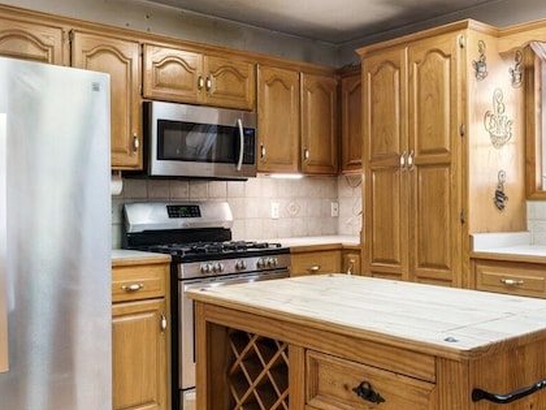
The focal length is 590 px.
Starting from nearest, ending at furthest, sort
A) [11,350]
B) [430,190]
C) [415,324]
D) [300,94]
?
[415,324]
[11,350]
[430,190]
[300,94]

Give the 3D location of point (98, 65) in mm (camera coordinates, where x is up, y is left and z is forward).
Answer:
(755, 949, 3211)

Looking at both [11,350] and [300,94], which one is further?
[300,94]

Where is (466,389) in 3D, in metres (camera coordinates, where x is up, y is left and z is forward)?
(-0.39, -0.41, 1.26)

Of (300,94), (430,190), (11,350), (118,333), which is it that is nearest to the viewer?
(11,350)

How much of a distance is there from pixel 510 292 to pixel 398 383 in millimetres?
1979

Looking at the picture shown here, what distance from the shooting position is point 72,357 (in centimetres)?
255

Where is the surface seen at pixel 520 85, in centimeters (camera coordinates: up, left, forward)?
(73, -152, 364)

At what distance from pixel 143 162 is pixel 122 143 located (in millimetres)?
171

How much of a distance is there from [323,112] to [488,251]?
5.50ft

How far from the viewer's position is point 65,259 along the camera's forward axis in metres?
2.52

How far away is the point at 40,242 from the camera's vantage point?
245 cm

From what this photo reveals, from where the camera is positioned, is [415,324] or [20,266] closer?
[415,324]

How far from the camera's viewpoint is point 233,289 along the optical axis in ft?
6.64

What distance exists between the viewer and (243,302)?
1.79 meters

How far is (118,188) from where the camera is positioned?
135 inches

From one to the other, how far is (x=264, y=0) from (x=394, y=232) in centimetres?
168

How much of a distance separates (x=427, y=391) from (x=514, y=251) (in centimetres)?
208

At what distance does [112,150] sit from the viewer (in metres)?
3.26

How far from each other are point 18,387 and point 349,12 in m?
3.07

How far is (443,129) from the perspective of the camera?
11.3 ft

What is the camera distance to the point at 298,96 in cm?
419

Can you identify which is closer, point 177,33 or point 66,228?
point 66,228
